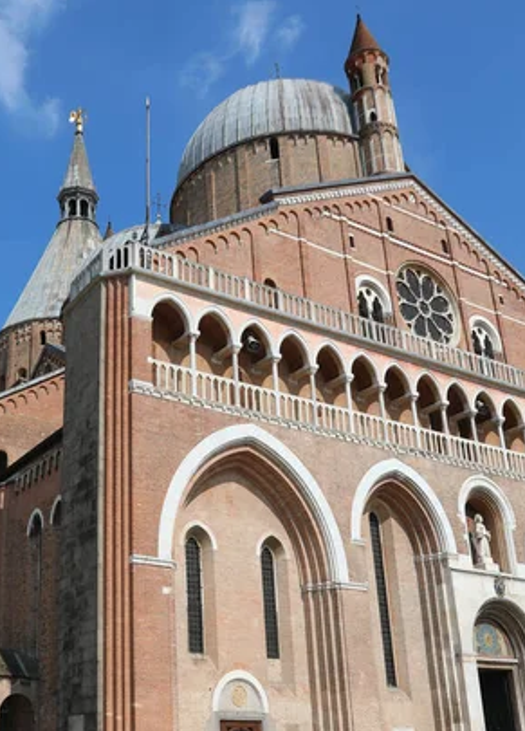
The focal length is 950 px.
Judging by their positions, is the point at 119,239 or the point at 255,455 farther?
the point at 119,239

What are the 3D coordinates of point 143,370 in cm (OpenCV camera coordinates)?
(-256, 11, 2061)

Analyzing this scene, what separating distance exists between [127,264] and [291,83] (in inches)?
793

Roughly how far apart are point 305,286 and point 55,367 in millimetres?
15873

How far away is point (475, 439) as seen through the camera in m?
27.6

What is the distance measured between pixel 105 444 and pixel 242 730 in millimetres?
6723

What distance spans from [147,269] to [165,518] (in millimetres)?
5806

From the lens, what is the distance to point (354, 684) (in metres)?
21.3

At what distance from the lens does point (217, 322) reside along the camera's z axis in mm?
23144

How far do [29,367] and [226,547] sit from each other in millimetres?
27080

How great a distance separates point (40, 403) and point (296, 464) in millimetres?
12318

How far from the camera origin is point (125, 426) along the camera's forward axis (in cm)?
1986

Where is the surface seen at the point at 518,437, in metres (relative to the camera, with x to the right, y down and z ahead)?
(8.27, 2.33, 30.35)

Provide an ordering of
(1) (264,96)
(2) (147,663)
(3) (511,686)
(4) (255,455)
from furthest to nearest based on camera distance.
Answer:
(1) (264,96) > (3) (511,686) > (4) (255,455) > (2) (147,663)

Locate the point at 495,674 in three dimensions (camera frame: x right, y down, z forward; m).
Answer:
(6.43, 8.52, 26.20)

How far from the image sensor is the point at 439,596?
24813 millimetres

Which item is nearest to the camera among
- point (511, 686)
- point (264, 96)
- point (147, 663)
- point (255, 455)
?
point (147, 663)

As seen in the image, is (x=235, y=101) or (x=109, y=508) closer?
(x=109, y=508)

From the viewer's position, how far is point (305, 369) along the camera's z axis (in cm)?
2438

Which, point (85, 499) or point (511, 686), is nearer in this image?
point (85, 499)

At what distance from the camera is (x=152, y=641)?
59.3 feet

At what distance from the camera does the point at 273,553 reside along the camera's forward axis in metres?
22.8

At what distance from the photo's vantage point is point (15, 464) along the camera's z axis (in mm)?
25789
